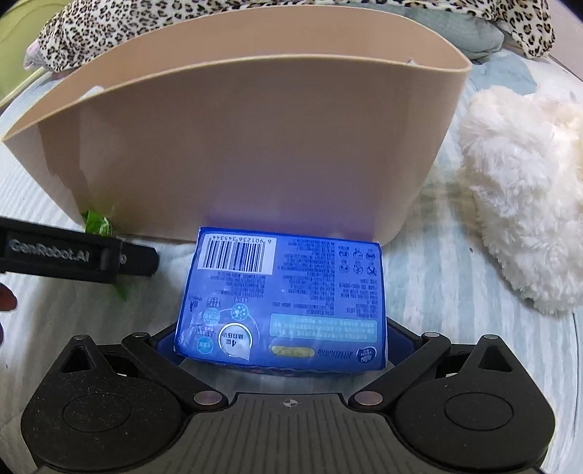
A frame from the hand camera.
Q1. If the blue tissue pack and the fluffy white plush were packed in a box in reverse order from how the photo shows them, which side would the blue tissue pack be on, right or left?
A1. Right

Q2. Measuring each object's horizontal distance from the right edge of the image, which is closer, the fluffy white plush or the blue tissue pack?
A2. The fluffy white plush

